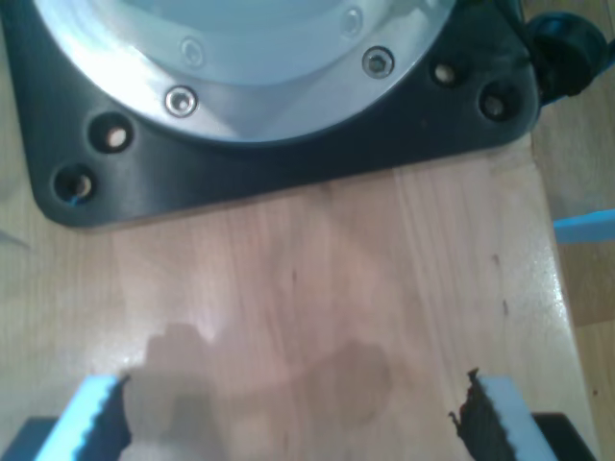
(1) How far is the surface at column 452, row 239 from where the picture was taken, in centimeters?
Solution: That's 17.2 cm.
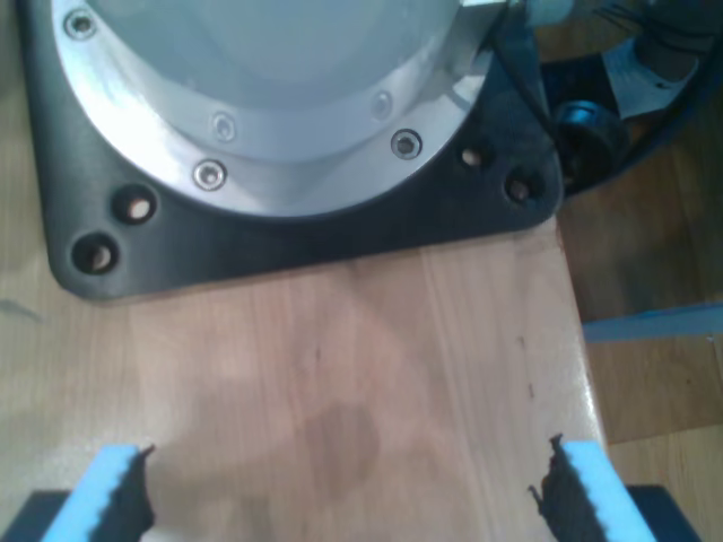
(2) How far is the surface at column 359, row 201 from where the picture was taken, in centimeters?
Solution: That's 18.0 cm.
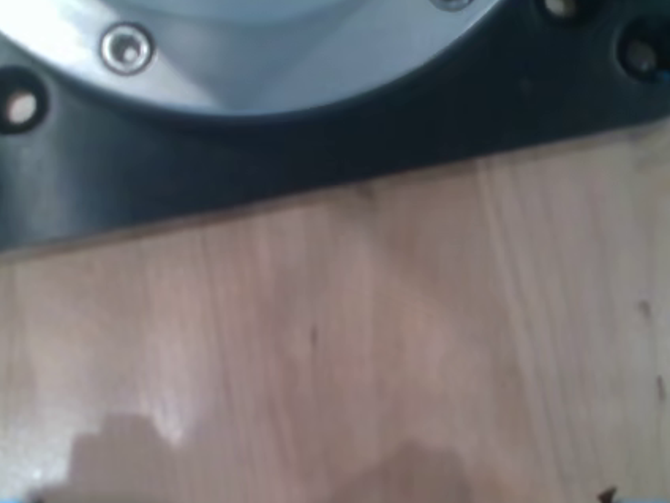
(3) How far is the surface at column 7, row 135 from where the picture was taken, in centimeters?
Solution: That's 16.7 cm.
